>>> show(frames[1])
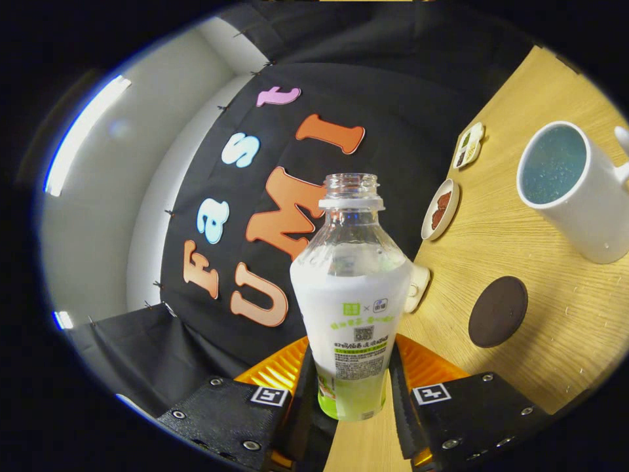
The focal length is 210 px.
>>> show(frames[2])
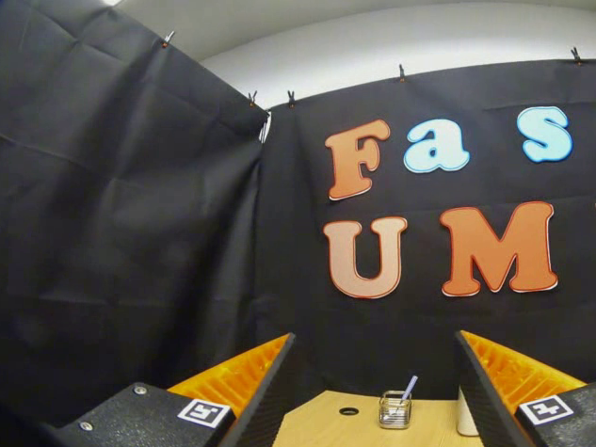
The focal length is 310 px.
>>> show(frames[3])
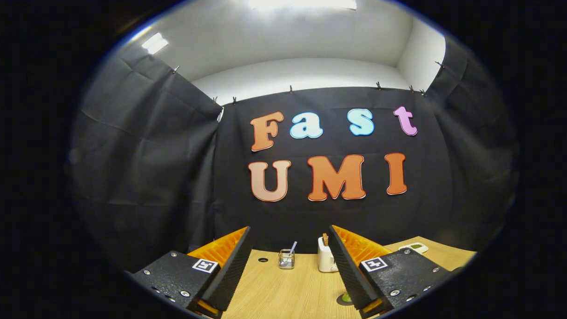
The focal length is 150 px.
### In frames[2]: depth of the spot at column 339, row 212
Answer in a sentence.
It's about 1053 mm away.

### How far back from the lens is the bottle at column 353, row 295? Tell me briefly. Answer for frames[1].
Around 77 mm.

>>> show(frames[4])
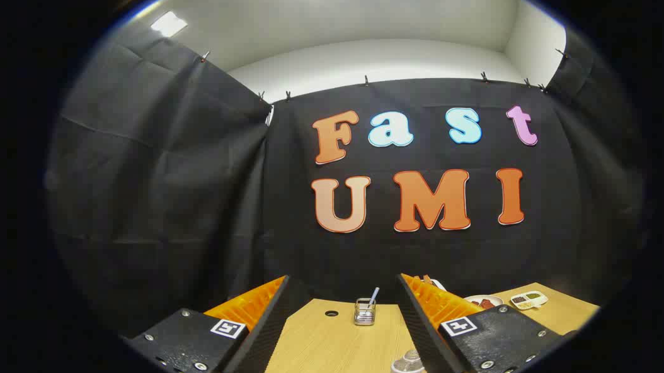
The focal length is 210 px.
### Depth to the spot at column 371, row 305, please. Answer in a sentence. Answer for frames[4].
It's roughly 587 mm from the lens.

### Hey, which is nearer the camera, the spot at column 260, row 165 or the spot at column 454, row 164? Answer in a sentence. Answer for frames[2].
The spot at column 454, row 164 is closest.

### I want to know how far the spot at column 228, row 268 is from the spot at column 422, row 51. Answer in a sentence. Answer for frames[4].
That's roughly 2592 mm.

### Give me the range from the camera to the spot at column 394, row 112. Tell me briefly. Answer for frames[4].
1000 mm.

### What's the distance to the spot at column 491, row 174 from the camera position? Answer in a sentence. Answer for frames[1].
It's roughly 289 mm from the lens.

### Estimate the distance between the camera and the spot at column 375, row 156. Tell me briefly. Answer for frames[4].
About 955 mm from the camera.

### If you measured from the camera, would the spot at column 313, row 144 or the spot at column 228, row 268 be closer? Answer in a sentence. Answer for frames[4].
The spot at column 228, row 268 is nearer.

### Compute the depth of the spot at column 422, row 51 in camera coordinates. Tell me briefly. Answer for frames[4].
Roughly 1550 mm from the viewpoint.

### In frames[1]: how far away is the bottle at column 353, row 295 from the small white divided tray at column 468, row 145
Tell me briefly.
Just about 626 mm.

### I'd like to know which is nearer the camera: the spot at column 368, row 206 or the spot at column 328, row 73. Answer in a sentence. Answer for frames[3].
The spot at column 368, row 206 is in front.

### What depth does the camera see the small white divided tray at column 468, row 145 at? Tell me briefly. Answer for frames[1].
434 mm or so.

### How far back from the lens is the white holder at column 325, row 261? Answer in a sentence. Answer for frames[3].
It's 441 mm away.

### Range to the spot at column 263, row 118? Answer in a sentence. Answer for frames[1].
I'd estimate 934 mm.

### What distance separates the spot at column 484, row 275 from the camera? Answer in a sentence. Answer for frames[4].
The camera is 630 mm from the spot at column 484, row 275.

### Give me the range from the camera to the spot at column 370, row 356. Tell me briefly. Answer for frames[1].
Estimated at 88 mm.

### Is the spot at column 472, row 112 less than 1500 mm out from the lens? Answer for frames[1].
yes

